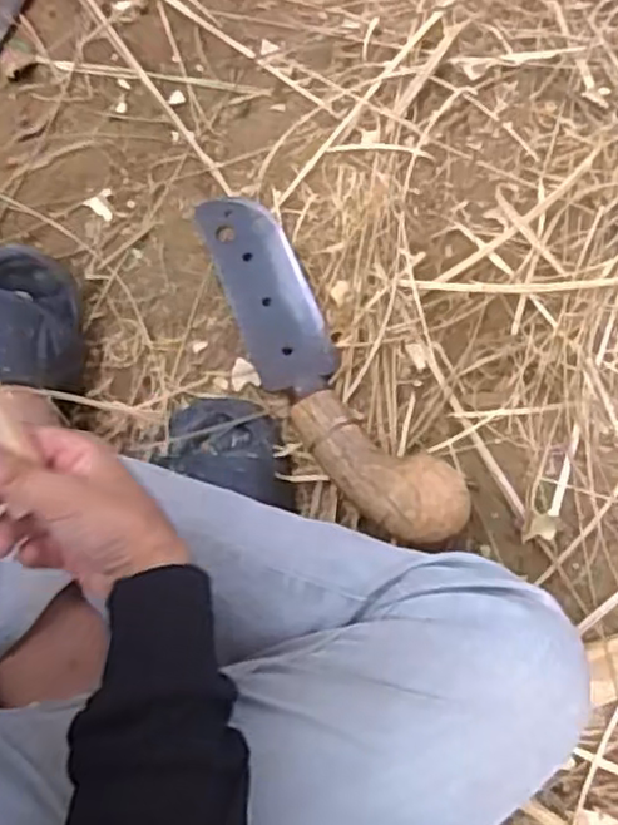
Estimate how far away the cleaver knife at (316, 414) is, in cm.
73.1
